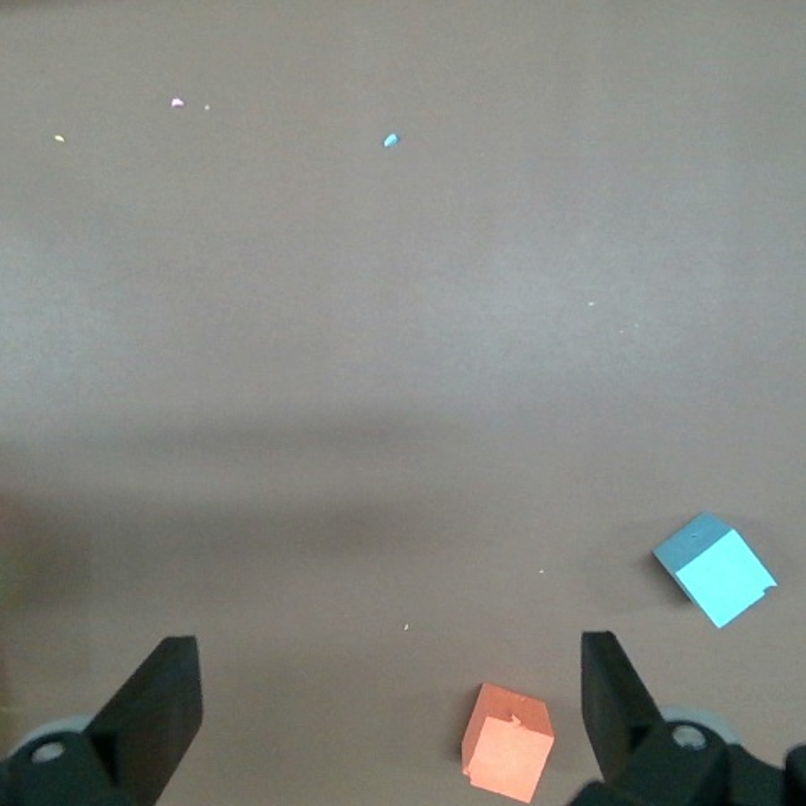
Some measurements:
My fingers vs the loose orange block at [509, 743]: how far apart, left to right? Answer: 7 cm to the right.
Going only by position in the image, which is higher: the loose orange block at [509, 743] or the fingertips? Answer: The fingertips.
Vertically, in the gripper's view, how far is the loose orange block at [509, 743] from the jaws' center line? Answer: 26 cm down.
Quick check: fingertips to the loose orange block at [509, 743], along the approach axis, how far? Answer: 34 cm.
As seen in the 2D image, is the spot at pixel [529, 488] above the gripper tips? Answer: Yes.
